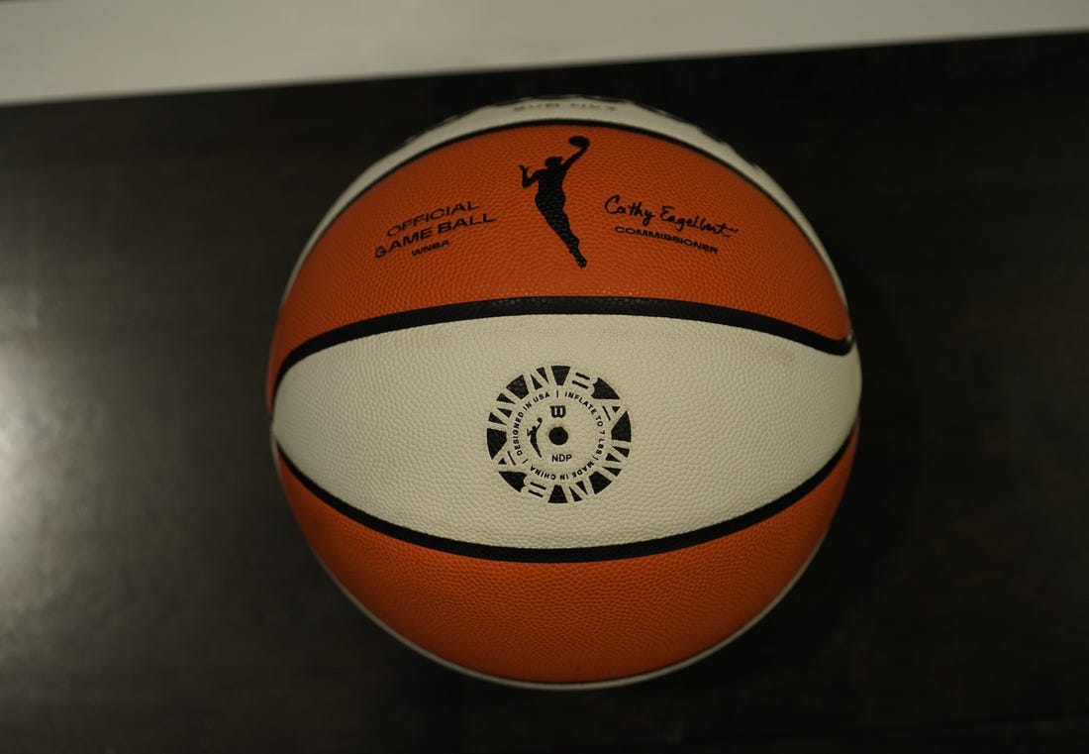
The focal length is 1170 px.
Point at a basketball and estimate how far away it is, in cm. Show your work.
Location: (562, 393)
Edge pixels: (314, 232), (810, 555)
Span in the image = √((810 − 314)² + (555 − 232)²) = 592 px
Physical span ≈ 23.0 cm
Depth = focal length × physical span ÷ span in the image = 1170 × 23.0 ÷ 592 = 45.5 cm
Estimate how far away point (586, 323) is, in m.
0.44
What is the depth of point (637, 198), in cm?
46.3
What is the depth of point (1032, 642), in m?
0.61
